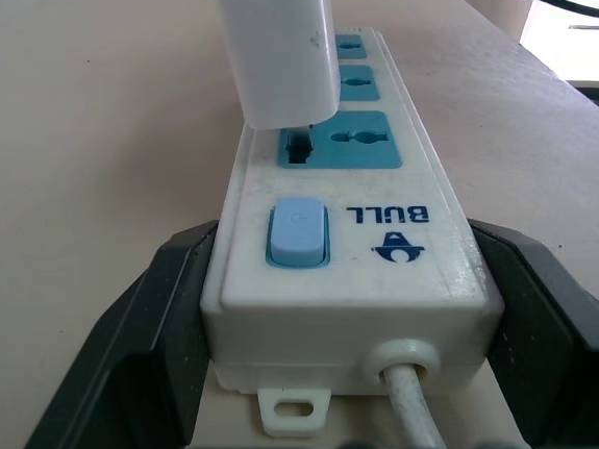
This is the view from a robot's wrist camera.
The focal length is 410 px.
Tell me how far into the scene the blue rocker switch at (297, 235) sits, measured from the camera. -> Approximately 3.3 in
The blue rocker switch at (297, 235): how wide? -> Approximately 0.4 in
Could you tell me how far apart the power strip at (348, 272) and the blue rocker switch at (297, 235) really are? -> Approximately 0.5 in
